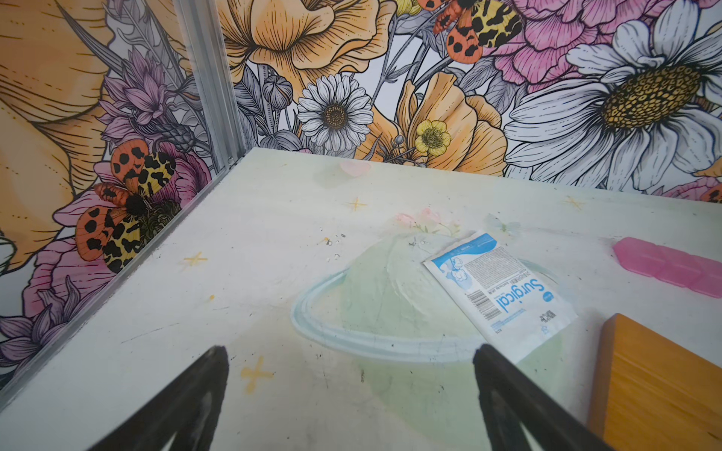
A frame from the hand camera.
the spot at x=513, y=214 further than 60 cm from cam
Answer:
nope
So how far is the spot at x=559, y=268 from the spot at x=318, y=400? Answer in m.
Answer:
0.281 m
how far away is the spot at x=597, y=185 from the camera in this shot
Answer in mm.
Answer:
437 mm
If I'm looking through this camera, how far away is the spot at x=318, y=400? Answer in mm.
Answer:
174 mm
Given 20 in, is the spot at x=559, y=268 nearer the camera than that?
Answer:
yep
